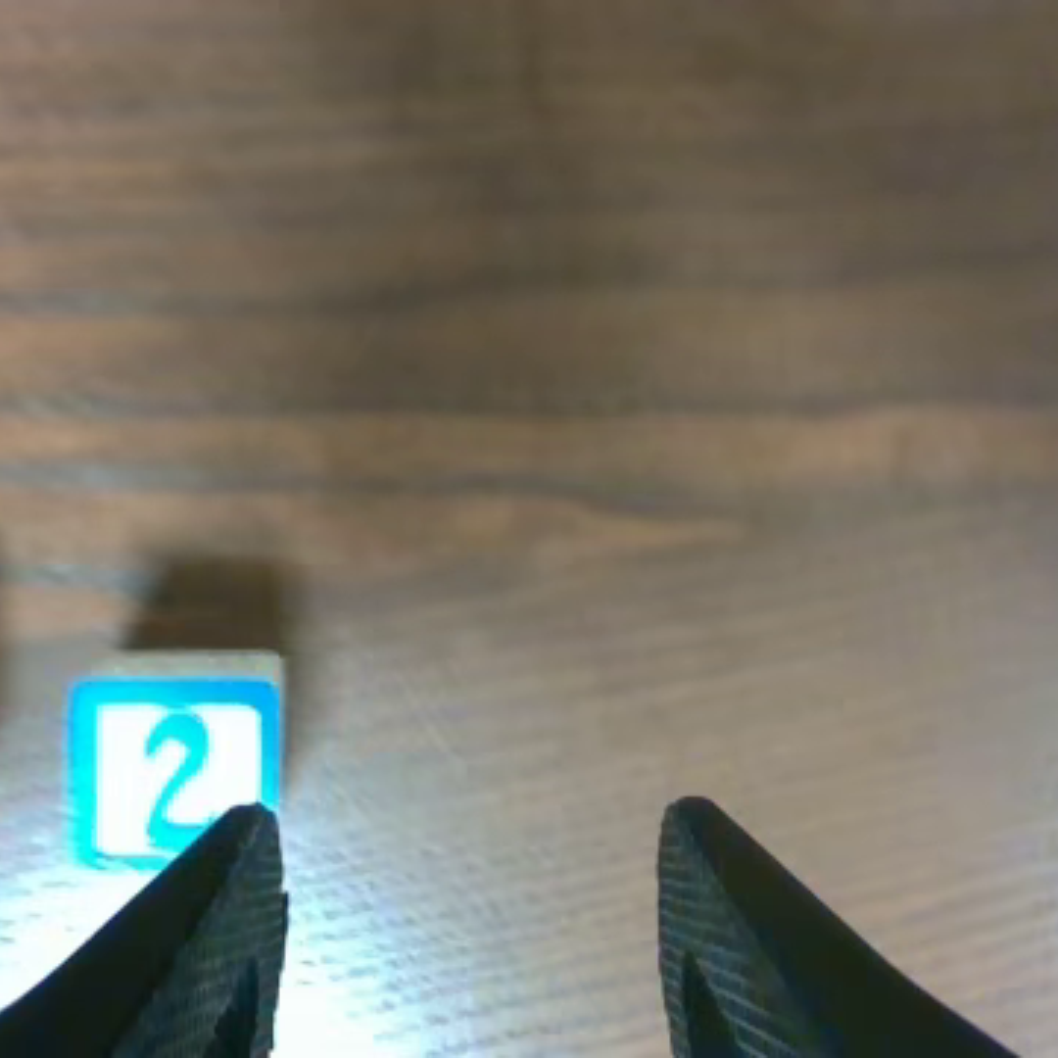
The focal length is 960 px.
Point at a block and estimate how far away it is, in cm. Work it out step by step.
Pixel: (177, 715)
Edges: (72, 761), (280, 761)
Size in the image = 280 - 72 = 208 px
Real size: about 3.0 cm
Depth = focal length * real size / size in the image = 960 * 3.0 / 208 = 13.8 cm
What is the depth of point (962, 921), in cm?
19.3
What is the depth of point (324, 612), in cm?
17.4
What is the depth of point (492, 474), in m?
0.179
